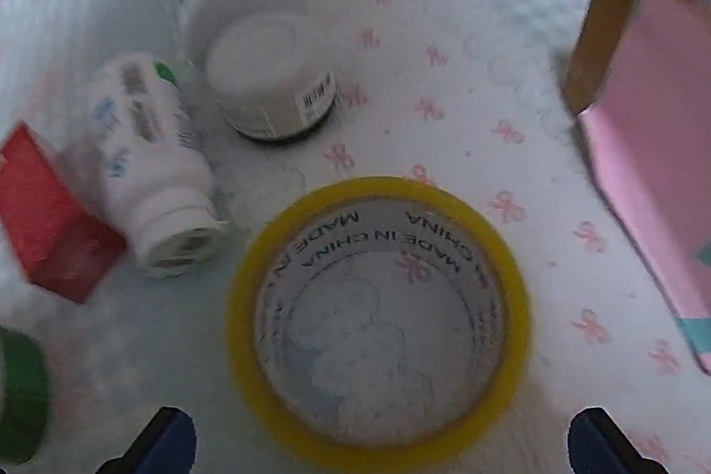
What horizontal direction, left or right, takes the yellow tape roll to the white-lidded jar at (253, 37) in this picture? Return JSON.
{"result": "left"}

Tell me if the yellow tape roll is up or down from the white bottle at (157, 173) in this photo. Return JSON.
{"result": "down"}

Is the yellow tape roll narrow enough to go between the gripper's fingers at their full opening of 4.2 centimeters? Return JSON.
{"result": false}

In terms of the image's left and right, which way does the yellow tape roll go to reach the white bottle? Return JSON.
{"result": "left"}

